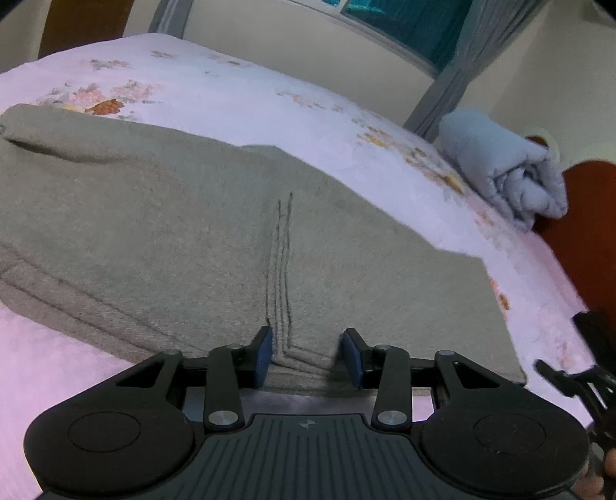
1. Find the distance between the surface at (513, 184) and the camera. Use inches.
Roughly 33.9 inches.
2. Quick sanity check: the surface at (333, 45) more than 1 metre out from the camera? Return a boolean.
True
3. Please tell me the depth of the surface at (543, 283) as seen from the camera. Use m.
Roughly 0.641 metres.
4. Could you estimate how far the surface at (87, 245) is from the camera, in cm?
Roughly 12.4 centimetres.
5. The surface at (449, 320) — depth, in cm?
Roughly 21.7 centimetres.
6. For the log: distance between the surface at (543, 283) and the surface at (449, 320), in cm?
Roughly 70.9 centimetres.
